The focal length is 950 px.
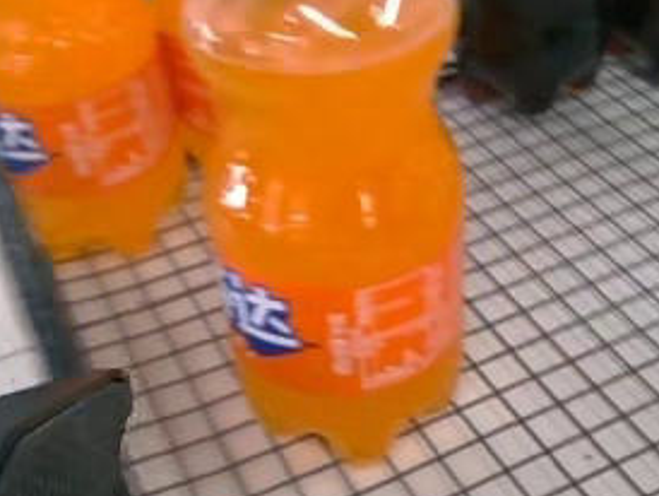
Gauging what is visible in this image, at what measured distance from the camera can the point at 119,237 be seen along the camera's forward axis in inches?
12.30

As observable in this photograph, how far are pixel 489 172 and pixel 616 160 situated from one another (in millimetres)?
47

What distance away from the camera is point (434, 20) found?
0.634ft

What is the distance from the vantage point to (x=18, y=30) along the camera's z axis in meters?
0.266

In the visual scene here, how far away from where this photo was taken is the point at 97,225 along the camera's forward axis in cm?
30.5

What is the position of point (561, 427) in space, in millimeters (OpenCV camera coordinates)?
(63, 49, 255)

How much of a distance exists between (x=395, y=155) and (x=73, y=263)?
151 millimetres

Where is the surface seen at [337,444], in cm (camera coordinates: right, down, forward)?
(0.2, 5.2, 24.9)

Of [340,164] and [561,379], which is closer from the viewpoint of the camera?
[340,164]

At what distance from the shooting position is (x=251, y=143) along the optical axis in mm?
204

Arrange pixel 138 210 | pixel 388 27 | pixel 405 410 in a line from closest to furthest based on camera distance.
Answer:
pixel 388 27, pixel 405 410, pixel 138 210

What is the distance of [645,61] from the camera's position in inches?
15.19

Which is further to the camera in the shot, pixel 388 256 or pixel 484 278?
pixel 484 278

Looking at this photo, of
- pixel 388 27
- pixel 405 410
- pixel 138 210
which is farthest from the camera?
pixel 138 210

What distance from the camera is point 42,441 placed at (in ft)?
0.263

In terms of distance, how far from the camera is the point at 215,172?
0.219 m

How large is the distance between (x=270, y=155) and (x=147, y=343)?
10.8 centimetres

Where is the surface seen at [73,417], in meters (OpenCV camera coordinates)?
(-0.024, 0.016, 0.088)

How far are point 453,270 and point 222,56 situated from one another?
7.7 cm

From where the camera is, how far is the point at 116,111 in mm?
283

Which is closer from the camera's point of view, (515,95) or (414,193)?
(414,193)

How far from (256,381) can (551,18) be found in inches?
7.25

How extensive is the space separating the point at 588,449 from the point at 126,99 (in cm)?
16.4
